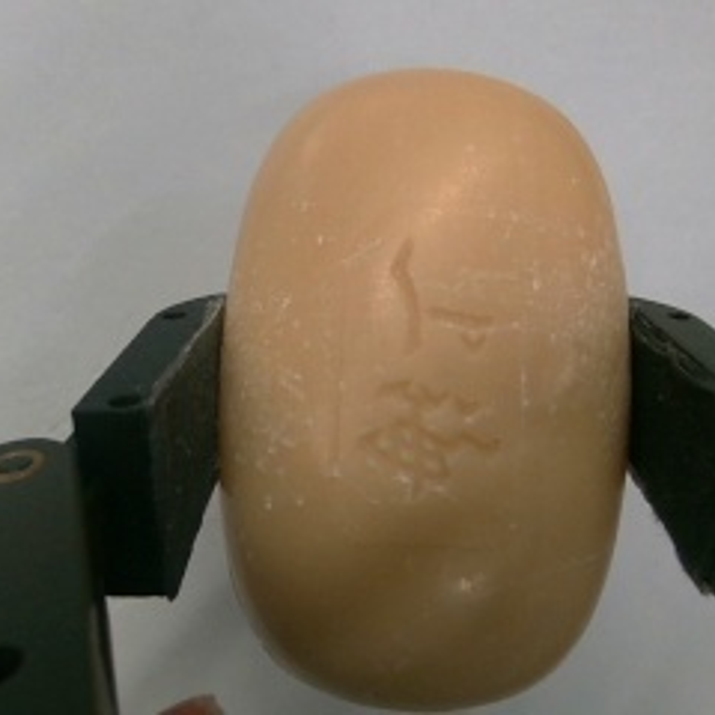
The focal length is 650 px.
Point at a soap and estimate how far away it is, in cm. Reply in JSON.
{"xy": [424, 356], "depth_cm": 7.6}
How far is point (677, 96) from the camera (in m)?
0.164
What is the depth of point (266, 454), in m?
0.078
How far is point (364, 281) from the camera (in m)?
0.077
